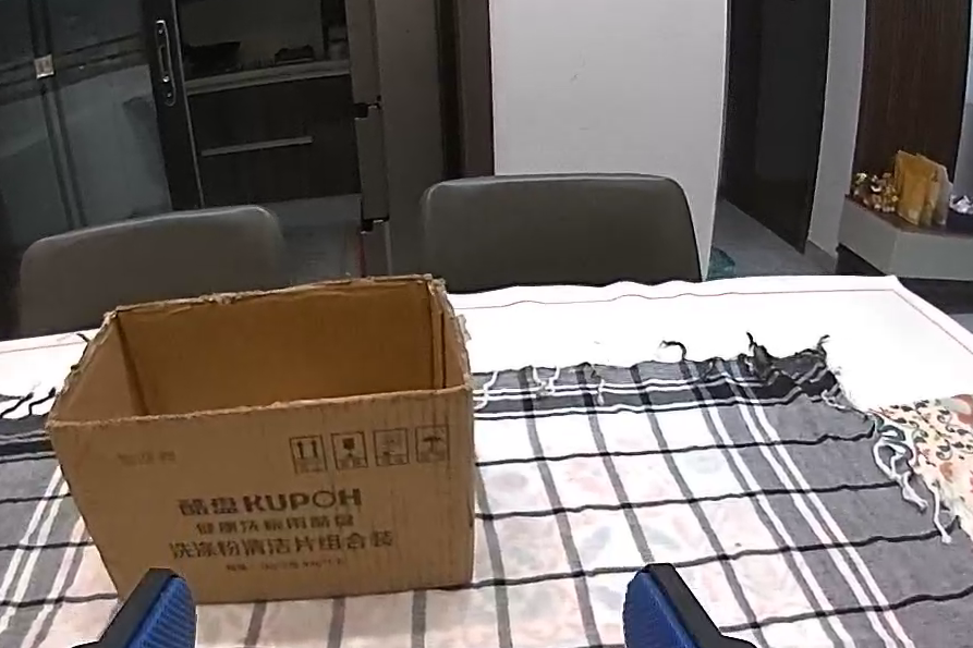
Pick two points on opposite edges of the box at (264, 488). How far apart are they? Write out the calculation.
Physical size ≈ 20.6 cm
Edge pixels: (249, 293), (274, 598)
Apparent size = √((274 − 249)² + (598 − 293)²) = 306 px
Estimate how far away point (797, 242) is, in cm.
281.8
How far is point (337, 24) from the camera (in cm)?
325.7
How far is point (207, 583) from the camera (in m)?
0.398
